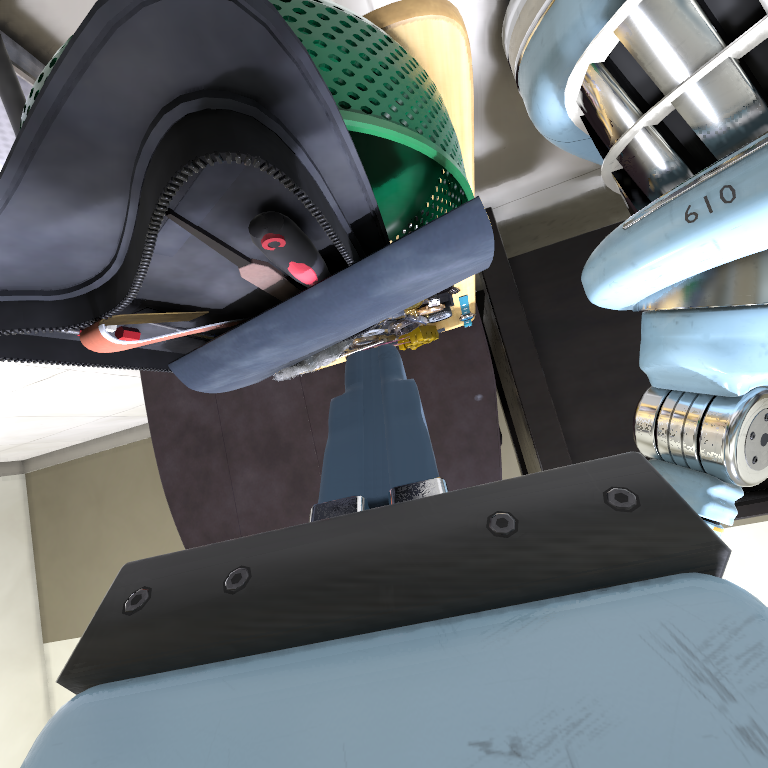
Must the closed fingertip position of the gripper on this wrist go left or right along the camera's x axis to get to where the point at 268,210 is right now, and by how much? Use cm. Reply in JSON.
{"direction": "left", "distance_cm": 4.5}

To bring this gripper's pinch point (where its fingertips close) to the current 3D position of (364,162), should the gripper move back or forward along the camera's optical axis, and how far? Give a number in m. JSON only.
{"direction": "forward", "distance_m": 0.096}

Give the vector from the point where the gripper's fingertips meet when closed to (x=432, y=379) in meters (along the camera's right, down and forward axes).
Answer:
(0.102, -0.007, 0.642)

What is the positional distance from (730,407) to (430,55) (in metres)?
0.452

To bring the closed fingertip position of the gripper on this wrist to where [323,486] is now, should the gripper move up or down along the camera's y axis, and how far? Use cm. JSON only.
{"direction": "down", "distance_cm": 2.6}

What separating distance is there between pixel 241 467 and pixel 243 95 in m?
0.867

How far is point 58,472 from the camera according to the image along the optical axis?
97.08 inches

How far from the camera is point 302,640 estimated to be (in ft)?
0.173

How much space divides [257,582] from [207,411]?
943 millimetres

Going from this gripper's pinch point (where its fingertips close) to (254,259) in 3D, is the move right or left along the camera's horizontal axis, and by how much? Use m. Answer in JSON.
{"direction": "left", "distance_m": 0.061}

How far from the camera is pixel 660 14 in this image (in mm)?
306

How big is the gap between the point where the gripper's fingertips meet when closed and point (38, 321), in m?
0.158

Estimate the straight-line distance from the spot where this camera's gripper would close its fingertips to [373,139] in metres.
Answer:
0.166

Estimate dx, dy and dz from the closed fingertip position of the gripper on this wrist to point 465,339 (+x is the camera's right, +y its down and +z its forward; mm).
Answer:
(169, -89, 633)

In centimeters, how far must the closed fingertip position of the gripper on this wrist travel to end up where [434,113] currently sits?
12.3

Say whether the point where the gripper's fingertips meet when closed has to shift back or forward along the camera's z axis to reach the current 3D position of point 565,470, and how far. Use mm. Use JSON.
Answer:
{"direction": "back", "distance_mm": 90}

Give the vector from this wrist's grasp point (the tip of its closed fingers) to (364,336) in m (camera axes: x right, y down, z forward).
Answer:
(-0.031, -0.078, 0.493)

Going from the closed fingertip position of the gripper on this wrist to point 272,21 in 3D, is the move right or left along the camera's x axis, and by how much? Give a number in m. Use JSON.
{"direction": "left", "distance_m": 0.025}

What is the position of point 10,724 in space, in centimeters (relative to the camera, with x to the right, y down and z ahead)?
(-208.2, 189.8, 213.9)

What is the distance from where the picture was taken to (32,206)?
129 mm
